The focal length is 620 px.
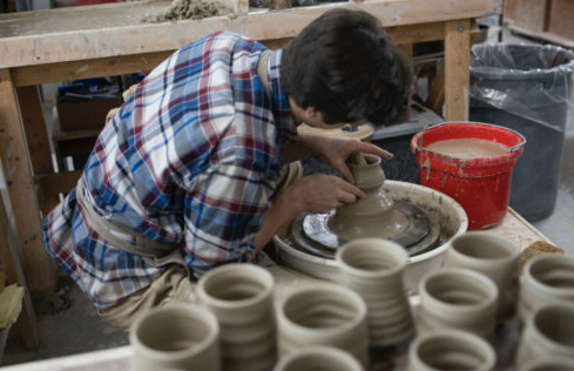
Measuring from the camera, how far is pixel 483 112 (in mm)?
3245

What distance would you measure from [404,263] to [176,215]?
814mm

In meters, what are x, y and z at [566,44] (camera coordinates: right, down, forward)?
(2.98, -1.51, 6.55)

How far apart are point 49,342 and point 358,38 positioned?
2013mm

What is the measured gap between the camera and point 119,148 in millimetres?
1737

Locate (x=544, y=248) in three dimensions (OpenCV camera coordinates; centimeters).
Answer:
(87, 21, 207)

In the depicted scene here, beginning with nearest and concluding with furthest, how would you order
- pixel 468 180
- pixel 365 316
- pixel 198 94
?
pixel 365 316 < pixel 198 94 < pixel 468 180

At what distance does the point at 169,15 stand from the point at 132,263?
1.48 metres

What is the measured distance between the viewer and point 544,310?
104 centimetres

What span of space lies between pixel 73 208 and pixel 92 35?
948 mm

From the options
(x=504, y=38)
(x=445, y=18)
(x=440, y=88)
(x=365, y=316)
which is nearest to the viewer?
(x=365, y=316)

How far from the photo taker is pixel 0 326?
2305mm

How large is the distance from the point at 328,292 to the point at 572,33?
6.60 meters

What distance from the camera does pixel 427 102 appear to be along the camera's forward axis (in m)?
3.67

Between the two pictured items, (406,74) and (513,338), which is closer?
(513,338)

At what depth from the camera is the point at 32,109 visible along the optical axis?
11.0 feet

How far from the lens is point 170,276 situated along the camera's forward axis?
186cm

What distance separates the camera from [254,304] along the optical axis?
106 cm

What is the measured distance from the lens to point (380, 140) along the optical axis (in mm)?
3338

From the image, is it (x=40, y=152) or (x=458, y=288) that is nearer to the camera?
(x=458, y=288)

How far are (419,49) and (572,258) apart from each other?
319 centimetres

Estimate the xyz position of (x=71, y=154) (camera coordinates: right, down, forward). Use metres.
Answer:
(-1.23, -0.18, 3.52)

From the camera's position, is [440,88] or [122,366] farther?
[440,88]
